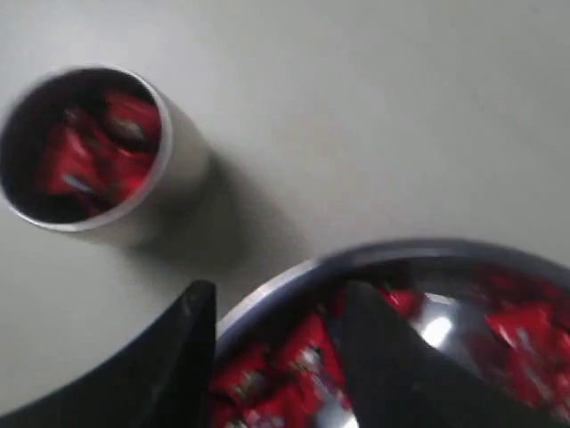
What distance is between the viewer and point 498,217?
21.6cm

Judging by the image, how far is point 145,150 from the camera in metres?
0.180

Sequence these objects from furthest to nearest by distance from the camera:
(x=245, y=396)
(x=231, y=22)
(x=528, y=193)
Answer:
(x=231, y=22) → (x=528, y=193) → (x=245, y=396)

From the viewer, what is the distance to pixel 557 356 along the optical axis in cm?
18.7

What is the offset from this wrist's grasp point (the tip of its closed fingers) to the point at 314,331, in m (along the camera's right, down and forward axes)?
(0.014, 0.028, 0.075)

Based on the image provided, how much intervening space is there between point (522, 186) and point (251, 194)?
13.4 cm

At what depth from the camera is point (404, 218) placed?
219mm

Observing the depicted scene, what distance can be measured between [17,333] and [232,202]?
0.412 feet

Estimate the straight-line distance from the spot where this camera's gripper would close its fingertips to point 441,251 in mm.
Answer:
85

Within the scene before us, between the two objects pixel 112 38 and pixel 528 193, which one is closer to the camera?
pixel 528 193

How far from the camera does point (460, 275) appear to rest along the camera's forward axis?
0.199 meters

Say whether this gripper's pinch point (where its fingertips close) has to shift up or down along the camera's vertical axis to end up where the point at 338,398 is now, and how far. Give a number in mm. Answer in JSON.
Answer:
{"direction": "down", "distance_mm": 58}

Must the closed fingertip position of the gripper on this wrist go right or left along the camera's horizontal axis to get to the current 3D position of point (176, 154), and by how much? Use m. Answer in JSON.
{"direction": "left", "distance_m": 0.039}

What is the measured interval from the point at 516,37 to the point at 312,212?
0.463ft

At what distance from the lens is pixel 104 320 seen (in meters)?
0.221

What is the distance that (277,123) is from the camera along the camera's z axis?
23.3 cm

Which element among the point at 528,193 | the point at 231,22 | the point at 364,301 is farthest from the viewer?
the point at 231,22

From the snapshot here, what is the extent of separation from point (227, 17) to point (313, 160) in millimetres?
96

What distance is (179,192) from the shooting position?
181 mm

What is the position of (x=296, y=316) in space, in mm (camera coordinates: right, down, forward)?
(6, 55, 200)

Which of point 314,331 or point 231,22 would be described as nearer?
point 314,331

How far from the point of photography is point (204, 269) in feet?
0.728

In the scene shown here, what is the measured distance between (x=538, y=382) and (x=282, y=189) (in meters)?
0.140

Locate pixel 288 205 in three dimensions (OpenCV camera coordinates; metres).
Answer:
(0.002, 0.005, 0.224)

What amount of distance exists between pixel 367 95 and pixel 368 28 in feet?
0.127

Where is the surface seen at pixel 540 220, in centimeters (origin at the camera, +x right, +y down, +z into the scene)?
(12.4, 1.2, 21.5)

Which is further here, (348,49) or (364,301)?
(348,49)
